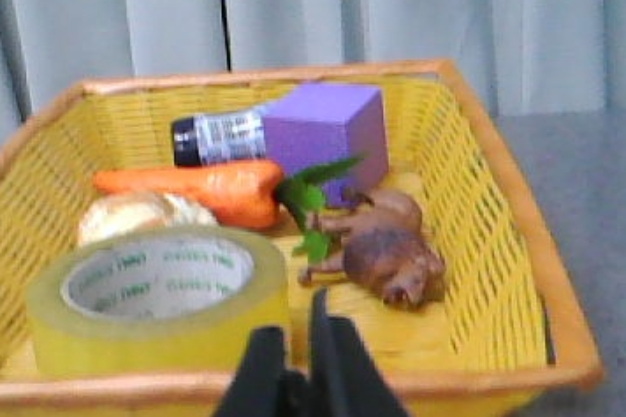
lateral move to align with the tape:
Left 2.5 inches.
forward distance from the fingertips along the gripper's pointing direction to the carrot:
15.2 inches.
the purple block depth along approach from the jaw tips:
16.3 inches.
L/R of the carrot w.r.t. gripper:
Left.
the tape along-axis offset from the gripper tips:
10.6 inches.
